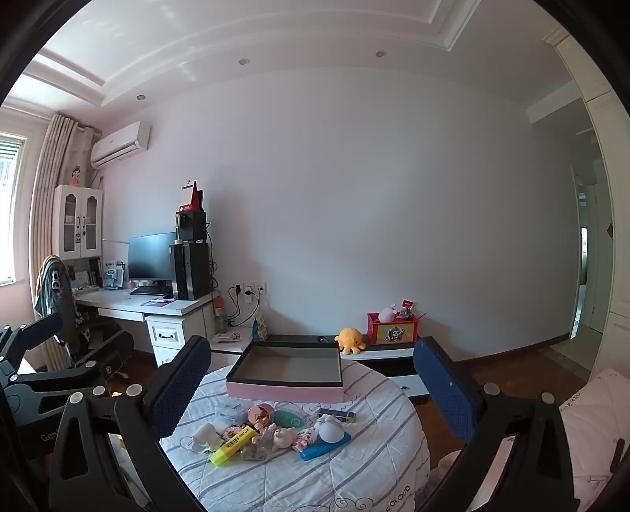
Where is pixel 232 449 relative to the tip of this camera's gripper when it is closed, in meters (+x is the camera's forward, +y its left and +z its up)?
(0.187, 0.134, -0.272)

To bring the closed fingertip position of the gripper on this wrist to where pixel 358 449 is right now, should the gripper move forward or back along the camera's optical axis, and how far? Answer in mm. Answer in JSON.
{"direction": "forward", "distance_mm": 216}

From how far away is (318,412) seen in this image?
454 mm

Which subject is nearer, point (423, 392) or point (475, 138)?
point (423, 392)

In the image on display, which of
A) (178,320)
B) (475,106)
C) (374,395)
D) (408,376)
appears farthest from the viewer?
(475,106)

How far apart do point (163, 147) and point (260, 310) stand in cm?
168.0

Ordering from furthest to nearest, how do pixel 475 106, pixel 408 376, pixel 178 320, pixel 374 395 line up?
pixel 475 106, pixel 408 376, pixel 178 320, pixel 374 395

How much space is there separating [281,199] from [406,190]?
35.69 inches

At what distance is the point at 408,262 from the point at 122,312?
2024 mm

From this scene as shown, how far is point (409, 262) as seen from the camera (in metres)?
1.650

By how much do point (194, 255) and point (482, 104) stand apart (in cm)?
280.3

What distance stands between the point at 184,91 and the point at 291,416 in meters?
2.547

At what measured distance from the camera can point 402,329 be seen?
1479 millimetres

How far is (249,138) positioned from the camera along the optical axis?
1.639 meters

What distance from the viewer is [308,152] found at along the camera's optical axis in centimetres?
162.6

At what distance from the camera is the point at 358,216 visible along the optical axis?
5.398 ft

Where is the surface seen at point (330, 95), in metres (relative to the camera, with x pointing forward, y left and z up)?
(1.566, -0.164, 1.392)

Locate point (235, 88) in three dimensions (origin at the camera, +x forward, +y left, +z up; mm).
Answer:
(1595, 647, 1575)

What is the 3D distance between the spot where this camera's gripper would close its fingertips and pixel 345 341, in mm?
1373

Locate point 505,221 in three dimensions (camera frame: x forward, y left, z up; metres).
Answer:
(1.564, -1.682, 0.421)

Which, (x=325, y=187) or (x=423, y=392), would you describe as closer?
(x=423, y=392)

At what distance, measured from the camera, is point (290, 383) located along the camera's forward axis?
1.666 feet

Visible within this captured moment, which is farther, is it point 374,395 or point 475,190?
point 475,190

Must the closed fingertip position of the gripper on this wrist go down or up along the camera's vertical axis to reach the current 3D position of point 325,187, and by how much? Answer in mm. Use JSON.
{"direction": "up", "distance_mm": 618}

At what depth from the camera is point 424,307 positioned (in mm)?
1670

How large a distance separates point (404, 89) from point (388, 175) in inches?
34.33

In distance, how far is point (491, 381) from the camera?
1.385 metres
